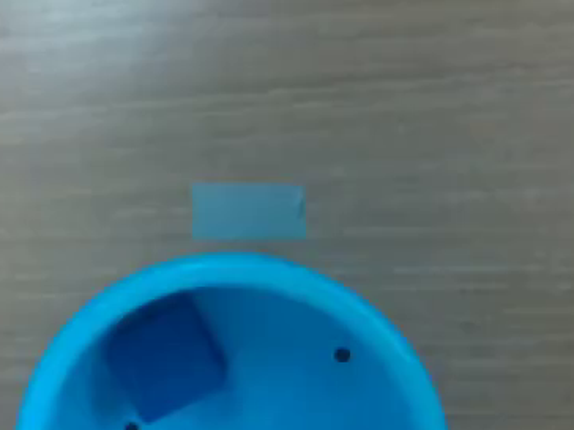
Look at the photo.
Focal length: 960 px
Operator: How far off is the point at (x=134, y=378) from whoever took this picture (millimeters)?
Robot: Depth: 264 mm.
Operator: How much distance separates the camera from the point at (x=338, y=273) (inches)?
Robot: Approximately 11.3 in.
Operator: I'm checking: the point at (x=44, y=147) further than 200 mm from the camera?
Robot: Yes
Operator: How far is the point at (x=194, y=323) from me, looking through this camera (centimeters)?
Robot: Looks like 27.2 cm.
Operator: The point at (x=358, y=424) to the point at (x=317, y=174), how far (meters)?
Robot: Straight line: 0.074 m.
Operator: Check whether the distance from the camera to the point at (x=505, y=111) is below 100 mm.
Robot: No
